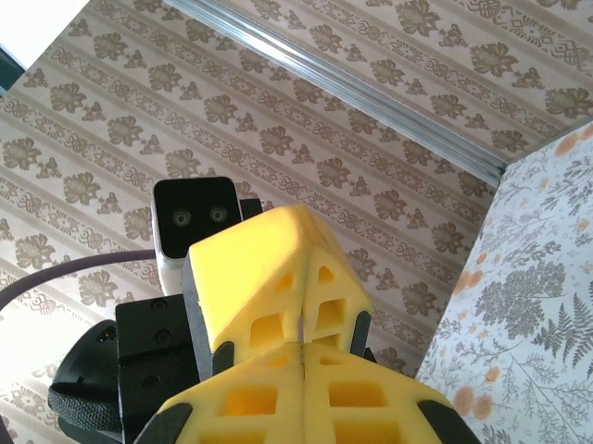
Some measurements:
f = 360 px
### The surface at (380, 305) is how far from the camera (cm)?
Around 71 cm

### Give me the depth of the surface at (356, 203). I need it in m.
Around 0.74 m

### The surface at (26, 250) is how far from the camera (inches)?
Around 26 in

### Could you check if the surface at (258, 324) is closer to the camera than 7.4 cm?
No

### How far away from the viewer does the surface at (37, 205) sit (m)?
Around 0.68 m

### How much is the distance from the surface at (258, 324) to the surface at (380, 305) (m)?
Around 0.65 m

